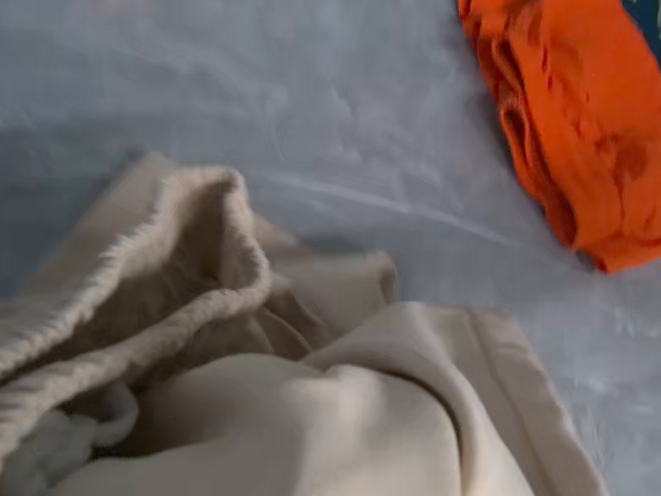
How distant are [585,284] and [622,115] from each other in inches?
8.15

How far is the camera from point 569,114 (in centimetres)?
47.8

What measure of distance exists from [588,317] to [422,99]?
0.753 ft

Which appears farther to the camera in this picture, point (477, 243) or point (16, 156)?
point (477, 243)

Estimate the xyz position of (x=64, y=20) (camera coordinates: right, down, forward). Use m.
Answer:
(-0.172, -0.140, 0.389)

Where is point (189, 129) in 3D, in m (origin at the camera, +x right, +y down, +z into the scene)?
(-0.092, -0.074, 0.381)

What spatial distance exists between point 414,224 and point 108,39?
0.243 m

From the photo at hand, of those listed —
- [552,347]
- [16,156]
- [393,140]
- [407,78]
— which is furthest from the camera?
[407,78]

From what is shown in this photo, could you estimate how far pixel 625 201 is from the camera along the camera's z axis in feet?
1.407

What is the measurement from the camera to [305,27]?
0.458m

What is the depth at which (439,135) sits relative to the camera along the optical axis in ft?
1.491

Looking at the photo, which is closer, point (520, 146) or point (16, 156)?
point (16, 156)

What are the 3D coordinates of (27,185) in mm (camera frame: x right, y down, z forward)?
(-169, -32, 333)

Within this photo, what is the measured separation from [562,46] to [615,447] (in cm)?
36.7

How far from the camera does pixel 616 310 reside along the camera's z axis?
16.97 inches

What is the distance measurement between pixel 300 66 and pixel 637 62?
15.57 inches

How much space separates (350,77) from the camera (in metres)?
0.450

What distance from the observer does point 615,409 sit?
38.5 centimetres

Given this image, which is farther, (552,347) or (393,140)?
(393,140)

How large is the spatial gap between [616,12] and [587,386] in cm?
42.7

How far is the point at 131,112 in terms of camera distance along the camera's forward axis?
37.3 cm

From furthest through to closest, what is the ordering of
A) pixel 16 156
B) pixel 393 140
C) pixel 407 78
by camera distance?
1. pixel 407 78
2. pixel 393 140
3. pixel 16 156

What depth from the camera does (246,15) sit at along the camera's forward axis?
443mm
